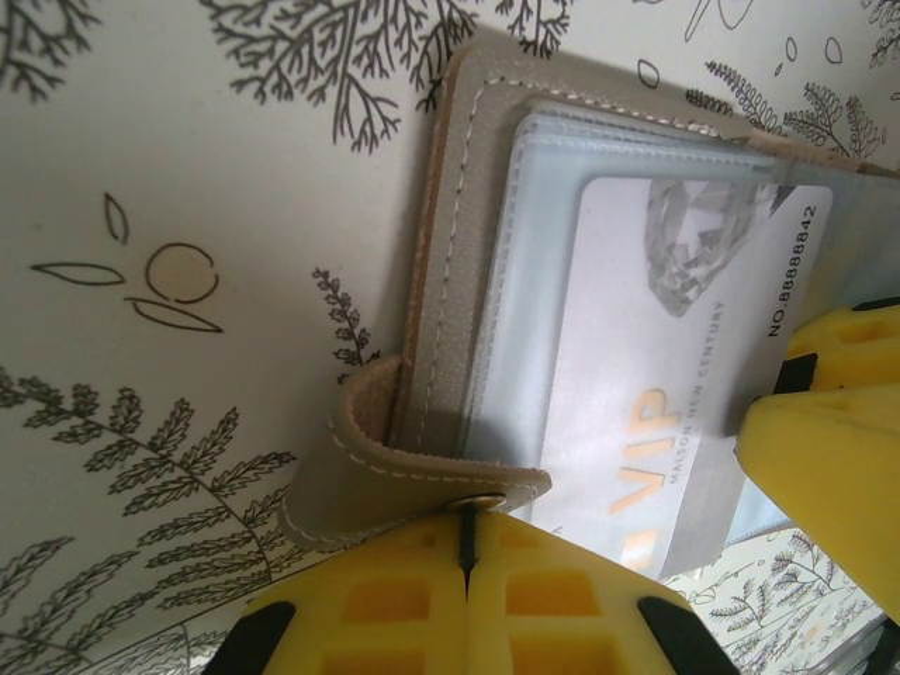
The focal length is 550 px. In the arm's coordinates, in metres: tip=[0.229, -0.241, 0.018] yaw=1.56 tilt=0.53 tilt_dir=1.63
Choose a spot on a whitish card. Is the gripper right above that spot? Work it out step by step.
Whitish card: pixel (675, 352)
Spot straight below the gripper: (448, 517)
Gap right in the picture ~ 0.041 m
Gap up in the picture ~ 0.026 m
Picture right, in the arm's axes = (cos(yaw), sin(yaw)) = (cos(1.56), sin(1.56)) = (0.011, 1.000)
Picture up, in the arm's axes = (-sin(yaw), cos(yaw)) = (-1.000, 0.011)
Move = gap right * picture right + gap up * picture up = 0.041 * (0.011, 1.000) + 0.026 * (-1.000, 0.011) = (-0.026, 0.041) m
New position = tip + move = (0.229, -0.241) + (-0.026, 0.041) = (0.203, -0.200) m
Distance to move = sqrt((-0.026)**2 + 0.041**2) = 0.049 m
Lined up (within 0.02 m)? 0.049 >= 0.02, so no
